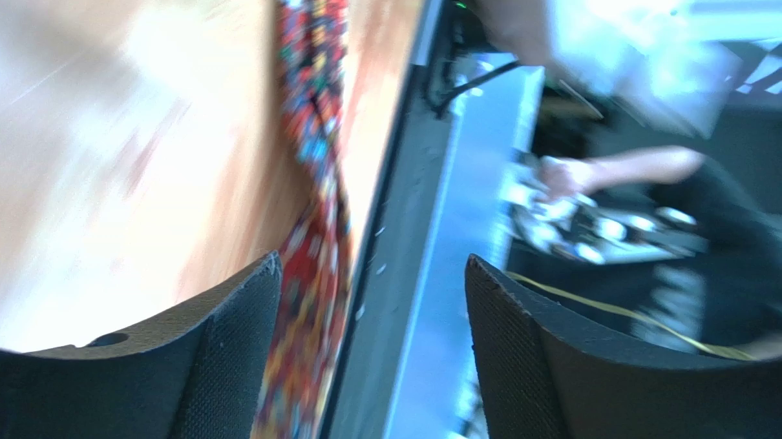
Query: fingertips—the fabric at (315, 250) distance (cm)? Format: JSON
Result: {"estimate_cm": 14.1}
